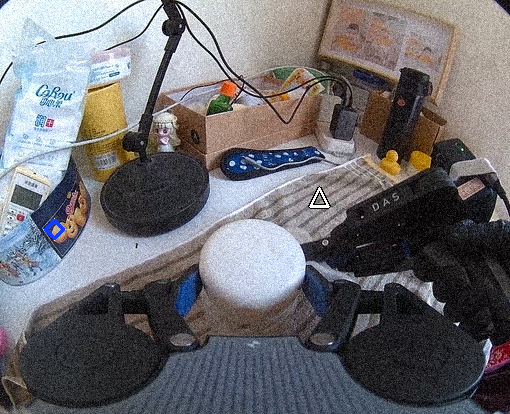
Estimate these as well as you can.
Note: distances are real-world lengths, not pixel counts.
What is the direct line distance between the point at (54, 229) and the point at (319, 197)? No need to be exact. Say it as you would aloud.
Thirty-six centimetres.
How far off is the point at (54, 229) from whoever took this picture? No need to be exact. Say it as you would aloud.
Twenty-one centimetres.
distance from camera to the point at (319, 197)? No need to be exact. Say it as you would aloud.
Thirty-four centimetres.
